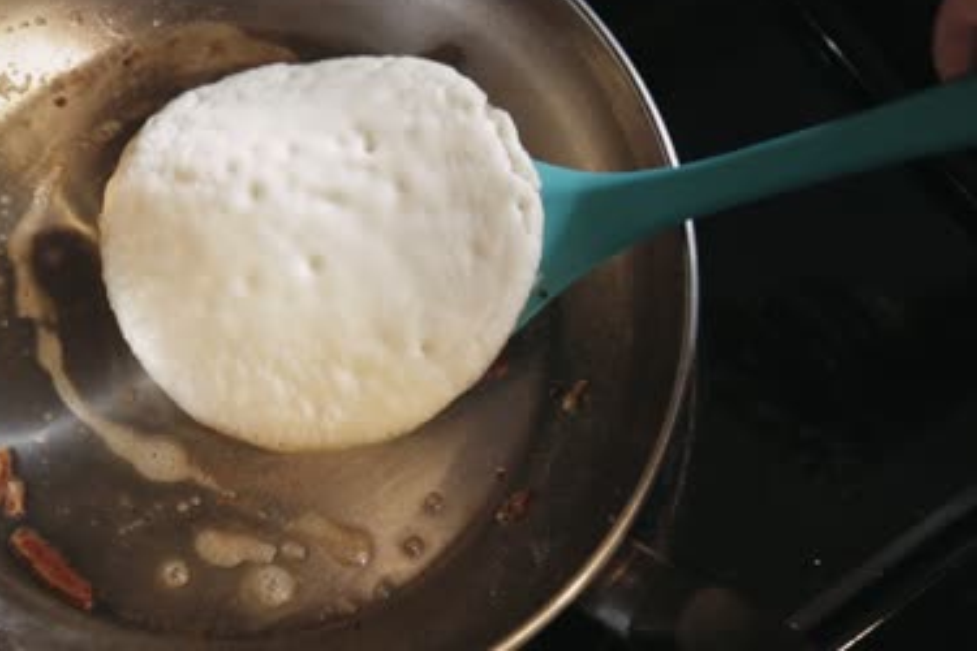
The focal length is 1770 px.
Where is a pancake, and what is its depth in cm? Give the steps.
Position in the image: (321, 246)
Opposite edges: (113, 303), (535, 193)
Size in the image = √((535 - 113)² + (303 - 193)²) = 436 px
True size ≈ 12.0 cm
Distance = focal length · true size / size in the image = 1770 · 12.0 / 436 = 48.7 cm
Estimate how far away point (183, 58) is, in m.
0.562
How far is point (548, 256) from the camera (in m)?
0.498
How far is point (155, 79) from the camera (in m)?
0.559
